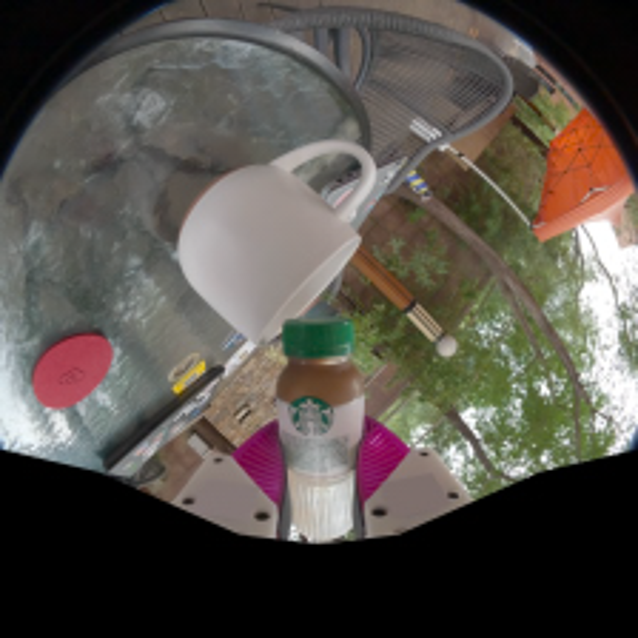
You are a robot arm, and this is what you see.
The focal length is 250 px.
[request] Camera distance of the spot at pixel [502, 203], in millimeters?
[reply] 2660 mm
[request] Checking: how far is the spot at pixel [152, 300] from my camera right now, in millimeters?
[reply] 189 mm
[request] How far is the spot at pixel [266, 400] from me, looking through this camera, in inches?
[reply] 131.0 in
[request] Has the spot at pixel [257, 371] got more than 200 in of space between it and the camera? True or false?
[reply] False
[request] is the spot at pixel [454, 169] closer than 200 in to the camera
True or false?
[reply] True
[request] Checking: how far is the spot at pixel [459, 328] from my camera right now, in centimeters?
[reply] 286.8 cm
